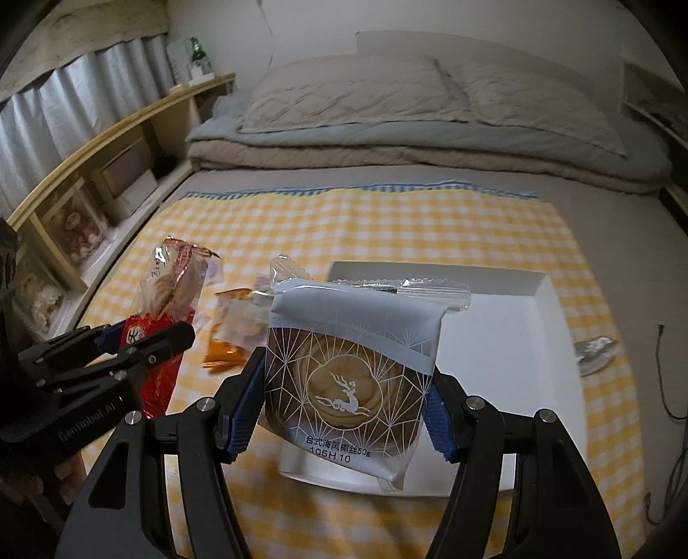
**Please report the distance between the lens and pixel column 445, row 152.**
64.7 centimeters

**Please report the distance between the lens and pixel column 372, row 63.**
74.3 centimeters

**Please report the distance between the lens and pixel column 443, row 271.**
34.5 centimeters

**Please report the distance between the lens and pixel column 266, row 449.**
25.2 centimeters

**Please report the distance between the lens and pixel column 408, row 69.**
71.0 centimeters

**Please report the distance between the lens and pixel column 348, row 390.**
8.9 centimeters

